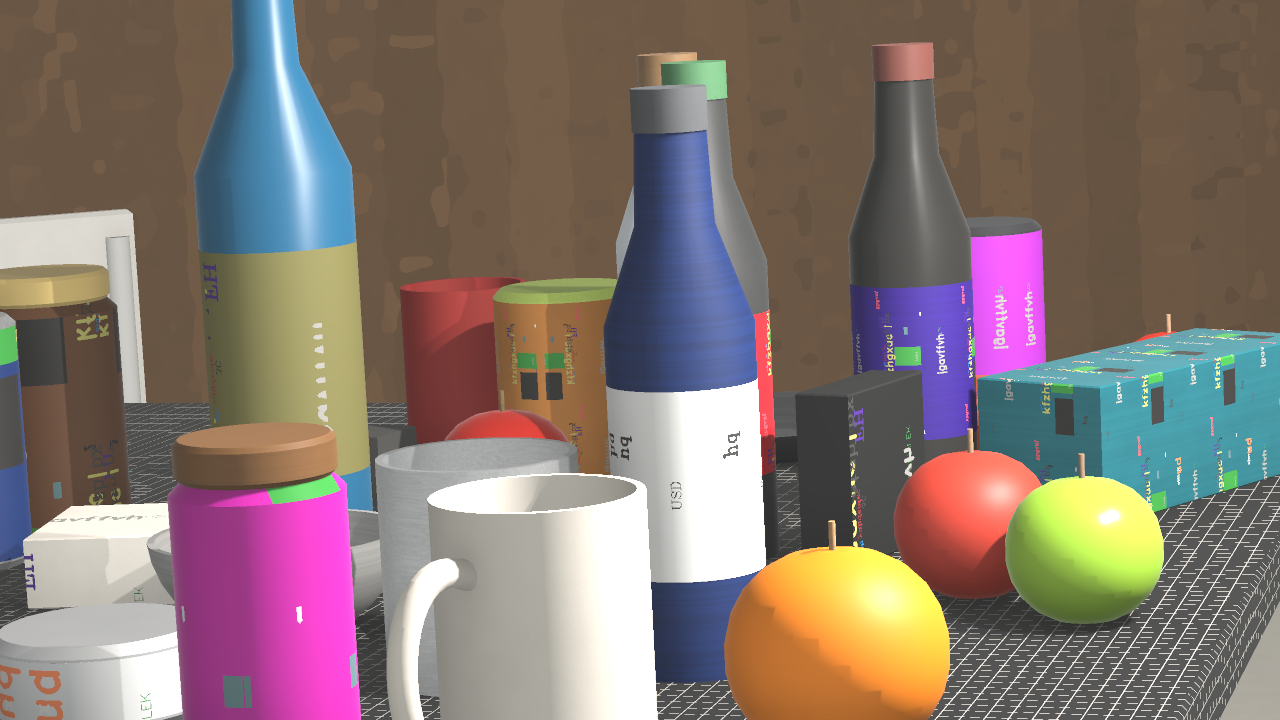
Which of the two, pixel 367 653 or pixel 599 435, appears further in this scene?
pixel 599 435

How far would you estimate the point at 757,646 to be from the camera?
1068mm

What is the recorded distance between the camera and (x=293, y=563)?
1087mm

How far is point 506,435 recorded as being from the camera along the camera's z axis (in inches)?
58.38

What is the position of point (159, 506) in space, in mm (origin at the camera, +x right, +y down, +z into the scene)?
(-228, 70, 1473)

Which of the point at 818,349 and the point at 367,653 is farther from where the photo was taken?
the point at 818,349

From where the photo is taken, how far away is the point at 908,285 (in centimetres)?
149.9

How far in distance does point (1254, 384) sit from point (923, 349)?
18.4cm

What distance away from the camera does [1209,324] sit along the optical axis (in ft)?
16.722

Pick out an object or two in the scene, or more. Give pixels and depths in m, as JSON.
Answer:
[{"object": "can", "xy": [92, 664], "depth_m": 1.166}]

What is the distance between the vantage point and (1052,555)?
1253 mm

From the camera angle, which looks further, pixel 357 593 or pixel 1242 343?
pixel 1242 343

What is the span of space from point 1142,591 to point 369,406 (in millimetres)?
815

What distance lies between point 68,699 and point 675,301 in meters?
0.275

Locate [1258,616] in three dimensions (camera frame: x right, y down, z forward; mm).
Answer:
(269, 112, 1351)

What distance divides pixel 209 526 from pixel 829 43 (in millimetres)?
3758

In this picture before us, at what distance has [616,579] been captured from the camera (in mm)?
1010

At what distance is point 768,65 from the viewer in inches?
186.67
